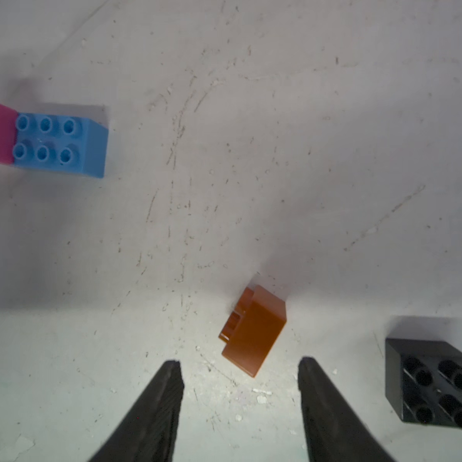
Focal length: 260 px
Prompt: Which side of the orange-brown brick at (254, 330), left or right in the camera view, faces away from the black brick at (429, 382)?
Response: Left

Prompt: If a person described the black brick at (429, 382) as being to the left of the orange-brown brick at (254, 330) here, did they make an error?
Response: Yes

